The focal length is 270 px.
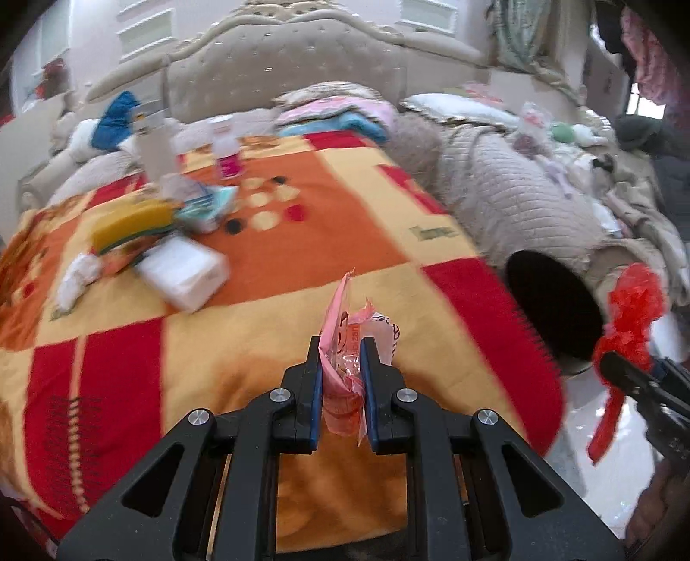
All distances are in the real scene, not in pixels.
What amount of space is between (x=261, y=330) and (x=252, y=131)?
100.5 cm

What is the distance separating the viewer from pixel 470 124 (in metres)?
1.06

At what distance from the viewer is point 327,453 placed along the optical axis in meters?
0.15

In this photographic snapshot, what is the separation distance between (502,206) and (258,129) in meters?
1.00

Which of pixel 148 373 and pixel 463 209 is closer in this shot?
pixel 148 373

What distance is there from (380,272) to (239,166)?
1.017 feet

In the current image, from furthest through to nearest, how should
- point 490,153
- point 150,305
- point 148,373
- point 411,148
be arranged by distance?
point 411,148 > point 490,153 > point 150,305 > point 148,373

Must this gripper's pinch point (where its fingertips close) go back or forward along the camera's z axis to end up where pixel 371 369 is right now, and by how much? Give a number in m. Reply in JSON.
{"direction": "back", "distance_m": 0.038}

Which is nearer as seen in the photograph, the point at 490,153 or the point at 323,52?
the point at 490,153

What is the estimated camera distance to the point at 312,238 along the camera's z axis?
0.29 m

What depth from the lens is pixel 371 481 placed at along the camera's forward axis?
13.6 centimetres

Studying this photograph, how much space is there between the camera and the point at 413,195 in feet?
1.19

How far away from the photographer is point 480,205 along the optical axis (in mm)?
940

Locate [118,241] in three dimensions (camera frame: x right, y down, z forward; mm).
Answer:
(-219, -39, 191)

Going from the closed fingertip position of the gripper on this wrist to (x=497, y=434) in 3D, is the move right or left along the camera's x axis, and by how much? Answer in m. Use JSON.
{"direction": "right", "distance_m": 0.043}

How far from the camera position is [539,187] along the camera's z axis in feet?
2.23

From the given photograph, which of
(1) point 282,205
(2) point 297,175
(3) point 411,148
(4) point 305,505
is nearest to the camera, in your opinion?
(4) point 305,505

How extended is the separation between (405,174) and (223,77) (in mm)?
1394

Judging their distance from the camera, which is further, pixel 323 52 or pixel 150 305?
pixel 323 52

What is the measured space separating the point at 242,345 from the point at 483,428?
0.19 meters

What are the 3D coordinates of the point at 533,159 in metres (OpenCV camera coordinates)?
(0.860, -0.548, 0.862)

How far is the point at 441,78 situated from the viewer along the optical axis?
1331 millimetres

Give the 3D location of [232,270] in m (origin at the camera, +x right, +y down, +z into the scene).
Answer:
(-0.111, -0.011, 0.256)

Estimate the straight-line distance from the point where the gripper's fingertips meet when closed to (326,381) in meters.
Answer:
0.03

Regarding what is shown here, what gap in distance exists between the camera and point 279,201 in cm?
33.9

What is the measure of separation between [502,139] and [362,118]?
0.75 m

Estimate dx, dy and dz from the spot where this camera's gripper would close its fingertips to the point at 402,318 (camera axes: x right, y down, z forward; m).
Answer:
(0.052, -0.004, 0.089)
